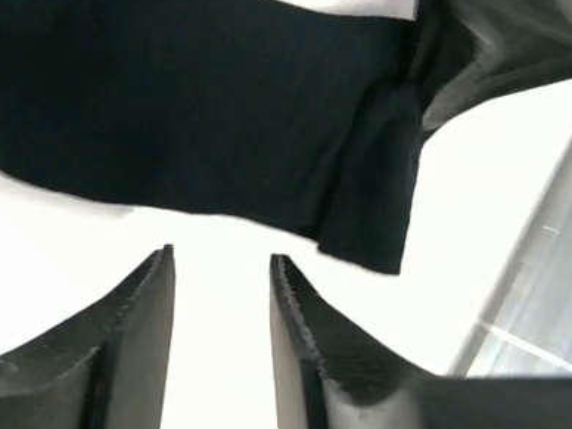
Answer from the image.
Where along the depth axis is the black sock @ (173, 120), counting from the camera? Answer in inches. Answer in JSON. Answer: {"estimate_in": 8.3}
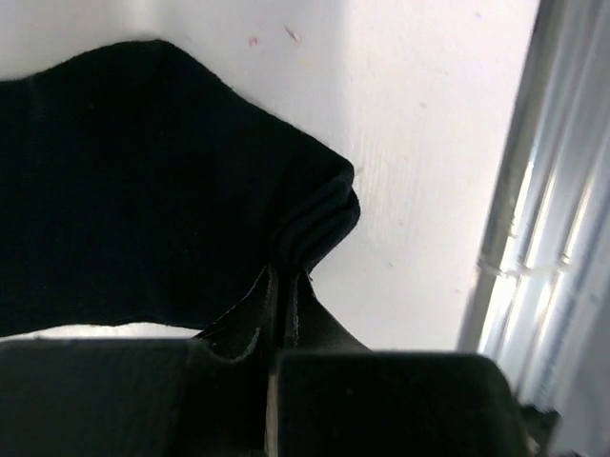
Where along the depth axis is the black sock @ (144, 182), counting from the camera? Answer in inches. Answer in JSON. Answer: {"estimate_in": 5.2}
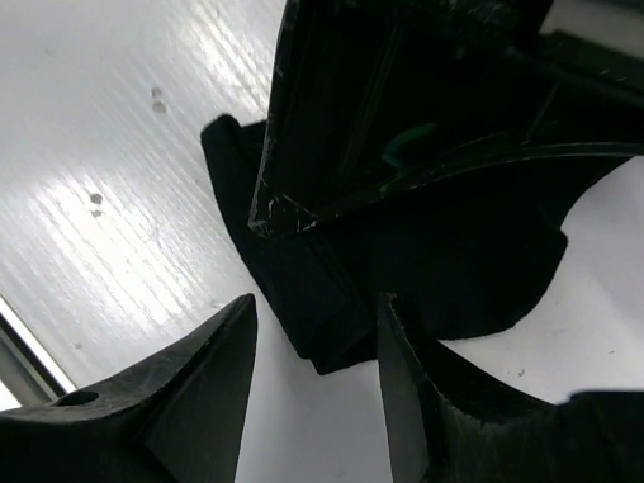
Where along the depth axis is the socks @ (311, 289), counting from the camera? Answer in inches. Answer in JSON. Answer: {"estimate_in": 6.8}
